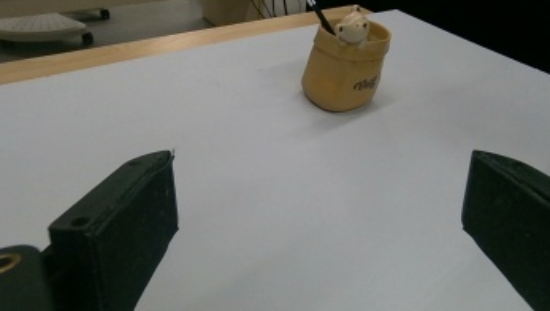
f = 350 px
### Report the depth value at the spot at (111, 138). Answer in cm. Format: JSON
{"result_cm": 30.3}

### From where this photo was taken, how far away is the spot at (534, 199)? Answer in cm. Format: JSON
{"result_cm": 7.0}

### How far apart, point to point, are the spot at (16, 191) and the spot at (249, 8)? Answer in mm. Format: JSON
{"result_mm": 1622}

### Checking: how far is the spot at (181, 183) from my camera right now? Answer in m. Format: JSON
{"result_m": 0.271}

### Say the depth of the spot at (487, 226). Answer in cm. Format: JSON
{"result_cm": 8.5}

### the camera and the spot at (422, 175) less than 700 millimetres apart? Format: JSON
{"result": true}

